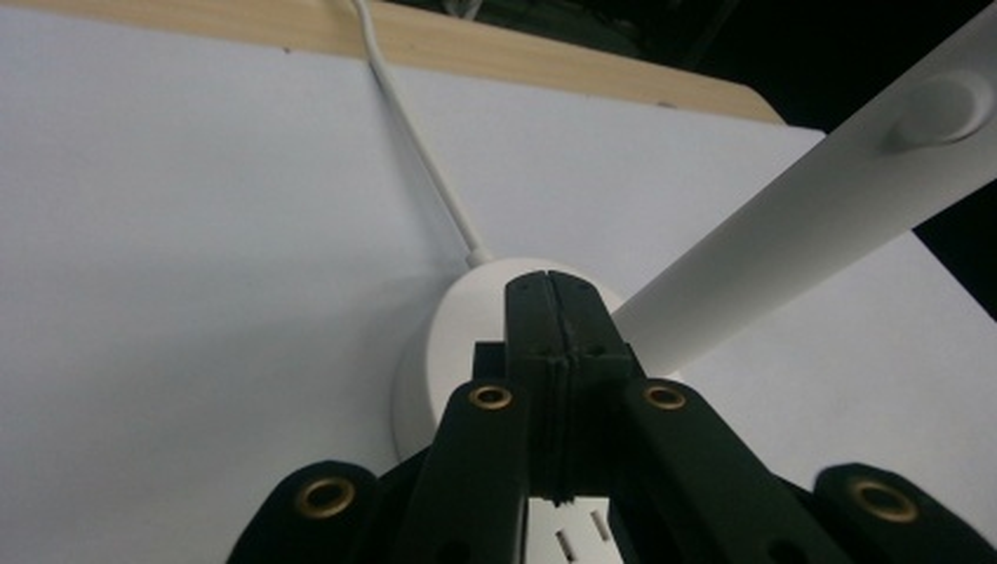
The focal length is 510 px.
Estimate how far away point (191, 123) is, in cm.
18.2
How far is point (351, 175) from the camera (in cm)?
20.4
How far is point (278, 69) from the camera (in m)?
0.218
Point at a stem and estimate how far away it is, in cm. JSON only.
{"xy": [810, 217], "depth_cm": 9.2}
